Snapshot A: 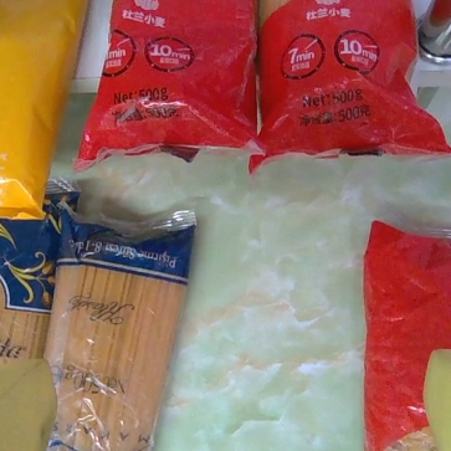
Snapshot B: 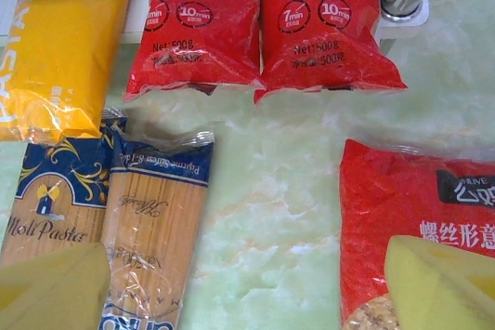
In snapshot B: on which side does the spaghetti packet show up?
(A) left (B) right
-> A
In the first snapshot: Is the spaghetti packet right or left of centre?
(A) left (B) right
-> A
